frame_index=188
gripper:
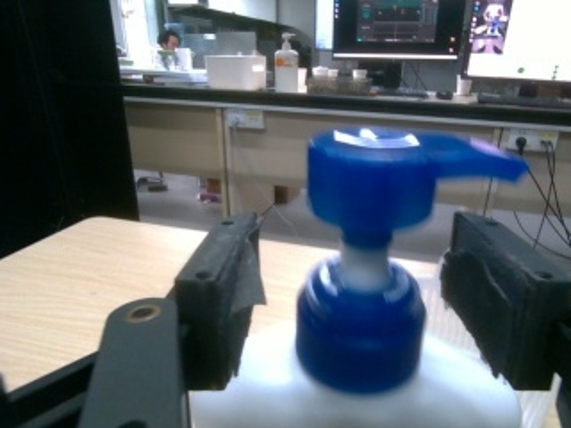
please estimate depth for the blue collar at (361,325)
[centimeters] The depth is 8 centimetres.
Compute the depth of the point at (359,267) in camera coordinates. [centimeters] About 8 centimetres from the camera.
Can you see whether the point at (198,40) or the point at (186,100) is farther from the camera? I'd go with the point at (198,40).
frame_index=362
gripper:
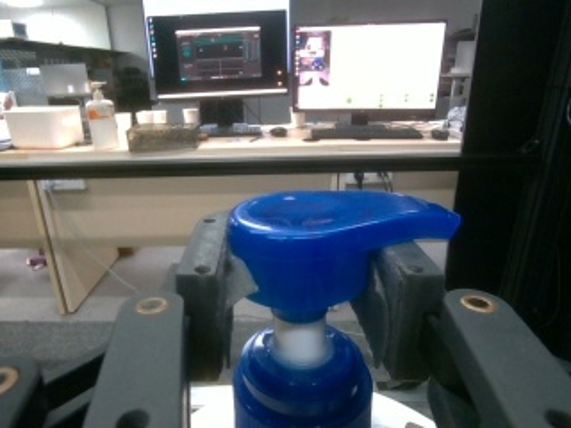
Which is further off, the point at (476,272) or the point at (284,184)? My answer is the point at (284,184).
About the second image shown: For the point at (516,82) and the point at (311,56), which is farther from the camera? It's the point at (311,56).
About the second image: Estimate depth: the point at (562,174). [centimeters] It's roughly 100 centimetres from the lens.
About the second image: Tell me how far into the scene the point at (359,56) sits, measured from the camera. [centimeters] That's 156 centimetres.
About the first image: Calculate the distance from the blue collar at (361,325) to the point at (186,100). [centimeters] ~127 centimetres
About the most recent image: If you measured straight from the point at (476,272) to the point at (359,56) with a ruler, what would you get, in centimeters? It's about 92 centimetres.
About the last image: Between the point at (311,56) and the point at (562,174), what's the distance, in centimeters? Roughly 97 centimetres.
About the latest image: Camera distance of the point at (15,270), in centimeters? Close to 201 centimetres.
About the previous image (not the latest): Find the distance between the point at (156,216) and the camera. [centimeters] Maybe 230 centimetres.
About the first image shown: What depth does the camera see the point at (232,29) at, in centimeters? Looks like 462 centimetres.
